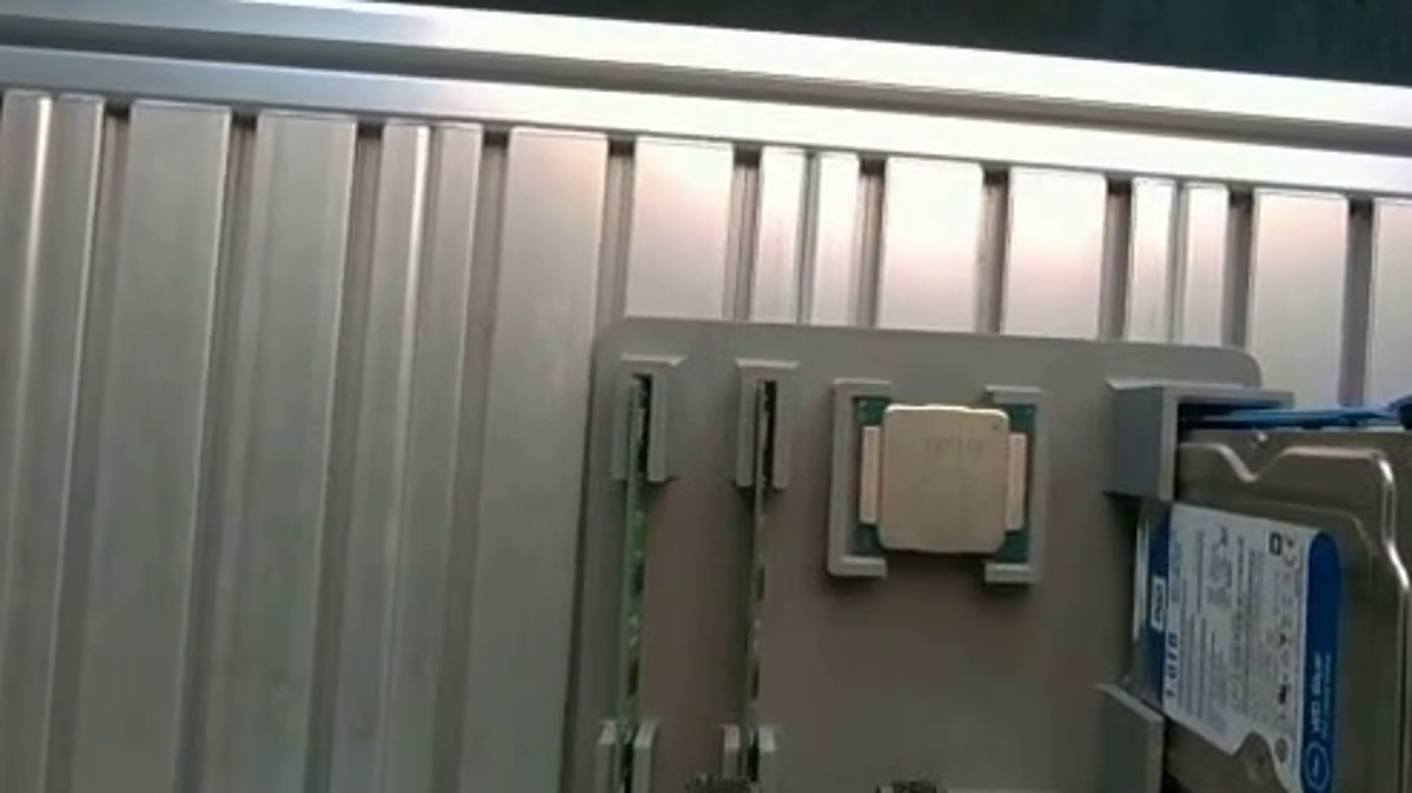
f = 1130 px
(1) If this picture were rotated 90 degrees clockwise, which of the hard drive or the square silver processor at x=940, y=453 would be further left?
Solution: the hard drive
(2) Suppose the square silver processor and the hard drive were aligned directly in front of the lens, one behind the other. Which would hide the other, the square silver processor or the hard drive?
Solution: the hard drive
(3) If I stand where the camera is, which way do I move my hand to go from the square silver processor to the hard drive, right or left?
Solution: right
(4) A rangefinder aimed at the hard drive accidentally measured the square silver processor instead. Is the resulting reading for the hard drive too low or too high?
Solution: too high
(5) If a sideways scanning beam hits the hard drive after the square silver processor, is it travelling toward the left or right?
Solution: right
